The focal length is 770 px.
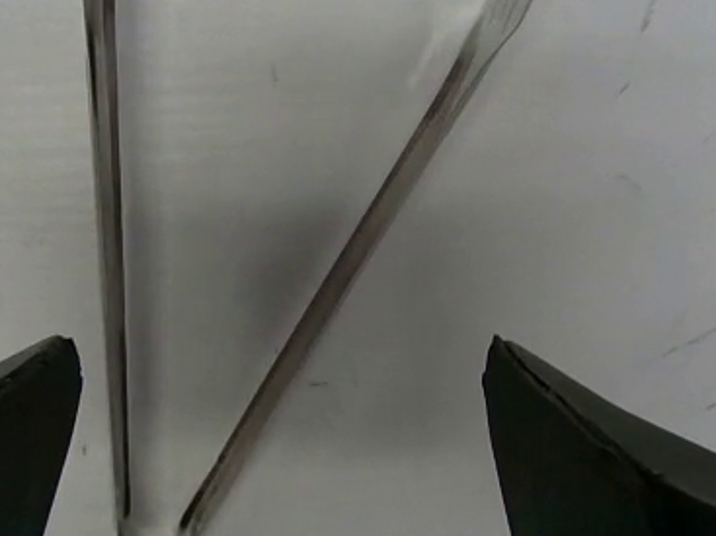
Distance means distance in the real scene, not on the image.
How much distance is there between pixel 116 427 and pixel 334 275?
90 mm

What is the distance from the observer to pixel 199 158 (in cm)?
22.0

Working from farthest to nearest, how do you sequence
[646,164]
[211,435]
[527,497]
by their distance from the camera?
[211,435] > [646,164] > [527,497]

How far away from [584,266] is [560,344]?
28mm

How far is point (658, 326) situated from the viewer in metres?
0.259

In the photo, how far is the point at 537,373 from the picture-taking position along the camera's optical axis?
12.6 centimetres

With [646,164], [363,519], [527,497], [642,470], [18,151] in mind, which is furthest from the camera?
[363,519]

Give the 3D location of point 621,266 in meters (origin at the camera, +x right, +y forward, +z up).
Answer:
(0.084, 0.249, 0.001)

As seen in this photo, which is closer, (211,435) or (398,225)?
(398,225)

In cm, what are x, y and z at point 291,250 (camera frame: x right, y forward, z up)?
(-2.1, 23.4, 0.5)

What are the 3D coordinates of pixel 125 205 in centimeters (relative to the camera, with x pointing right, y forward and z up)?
(-6.9, 22.2, 1.8)

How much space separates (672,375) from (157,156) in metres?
0.187

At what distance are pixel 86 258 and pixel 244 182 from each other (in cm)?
5.4

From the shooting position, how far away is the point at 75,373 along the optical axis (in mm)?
147

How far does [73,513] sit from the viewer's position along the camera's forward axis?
0.865 feet

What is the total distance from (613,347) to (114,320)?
16.4 cm

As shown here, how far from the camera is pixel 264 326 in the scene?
243mm

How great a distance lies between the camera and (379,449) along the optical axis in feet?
0.877

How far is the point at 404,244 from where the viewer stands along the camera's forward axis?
0.779 ft

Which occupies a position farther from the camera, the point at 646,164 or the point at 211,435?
the point at 211,435

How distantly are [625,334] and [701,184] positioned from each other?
54 mm

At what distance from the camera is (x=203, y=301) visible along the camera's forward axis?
0.777 ft

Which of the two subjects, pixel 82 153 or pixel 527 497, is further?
pixel 82 153
